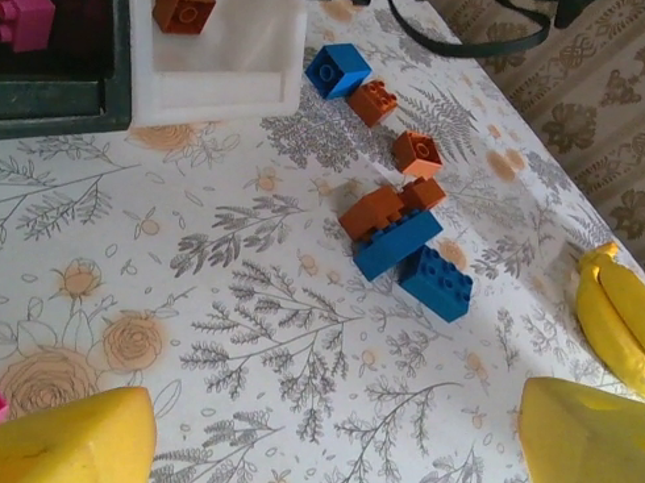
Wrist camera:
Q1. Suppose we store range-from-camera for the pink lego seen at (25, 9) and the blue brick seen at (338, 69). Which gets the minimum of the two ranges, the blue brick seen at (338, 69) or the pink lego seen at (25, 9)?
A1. the pink lego

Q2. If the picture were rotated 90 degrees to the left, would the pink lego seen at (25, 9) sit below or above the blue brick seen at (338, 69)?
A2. below

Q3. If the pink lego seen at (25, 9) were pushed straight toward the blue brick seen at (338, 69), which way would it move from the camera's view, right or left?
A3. right

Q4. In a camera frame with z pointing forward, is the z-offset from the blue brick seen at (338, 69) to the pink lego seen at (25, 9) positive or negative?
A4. negative

